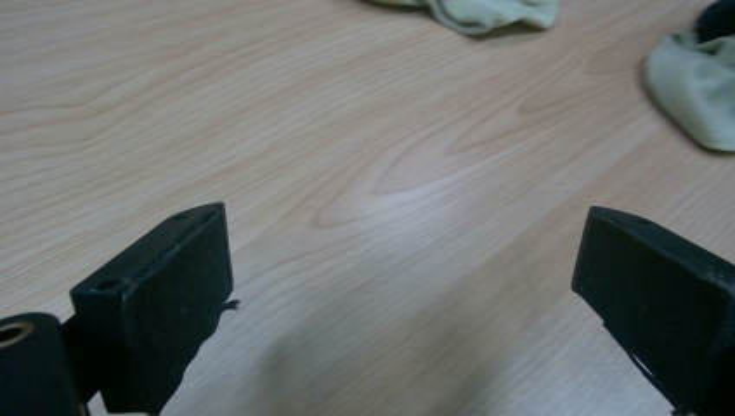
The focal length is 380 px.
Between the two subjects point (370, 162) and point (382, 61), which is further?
point (382, 61)

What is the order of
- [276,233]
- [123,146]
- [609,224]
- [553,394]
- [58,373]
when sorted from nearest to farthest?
[58,373], [609,224], [553,394], [276,233], [123,146]

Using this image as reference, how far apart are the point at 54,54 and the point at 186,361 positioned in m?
0.207

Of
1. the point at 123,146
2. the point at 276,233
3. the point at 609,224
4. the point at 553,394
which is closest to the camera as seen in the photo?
the point at 609,224

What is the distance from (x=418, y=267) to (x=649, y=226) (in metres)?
0.068

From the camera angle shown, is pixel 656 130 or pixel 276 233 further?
pixel 656 130

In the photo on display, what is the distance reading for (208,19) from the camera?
0.221m

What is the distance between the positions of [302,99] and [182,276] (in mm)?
127

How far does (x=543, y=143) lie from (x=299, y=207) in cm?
11.3

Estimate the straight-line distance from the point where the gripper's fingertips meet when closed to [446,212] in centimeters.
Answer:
3.8

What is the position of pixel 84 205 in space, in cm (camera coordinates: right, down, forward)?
(-10.5, -0.1, 13.8)

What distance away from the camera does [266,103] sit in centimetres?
17.7

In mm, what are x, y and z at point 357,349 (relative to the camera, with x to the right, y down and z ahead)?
(-2, 43, 112)

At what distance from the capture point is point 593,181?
0.514 feet

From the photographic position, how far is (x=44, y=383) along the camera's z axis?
0.050 metres

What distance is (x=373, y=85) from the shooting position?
189 mm

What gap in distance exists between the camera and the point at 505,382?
0.355 ft

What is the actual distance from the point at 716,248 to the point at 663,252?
0.338 ft

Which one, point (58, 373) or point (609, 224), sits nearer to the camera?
point (58, 373)

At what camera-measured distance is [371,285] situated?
4.91 inches

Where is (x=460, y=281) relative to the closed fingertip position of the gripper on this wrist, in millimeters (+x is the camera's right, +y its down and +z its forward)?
(21, 18, 14)

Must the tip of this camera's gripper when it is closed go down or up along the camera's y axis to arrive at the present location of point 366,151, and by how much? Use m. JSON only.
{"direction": "up", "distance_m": 0.031}

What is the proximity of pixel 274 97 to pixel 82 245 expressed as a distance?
0.100 meters

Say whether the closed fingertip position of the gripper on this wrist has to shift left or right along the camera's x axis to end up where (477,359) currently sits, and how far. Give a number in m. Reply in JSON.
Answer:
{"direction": "right", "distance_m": 0.023}

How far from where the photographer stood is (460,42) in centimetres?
21.7

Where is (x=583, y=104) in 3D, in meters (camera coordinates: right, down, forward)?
(0.109, -0.051, 0.187)

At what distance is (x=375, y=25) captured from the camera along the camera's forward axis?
8.86 inches
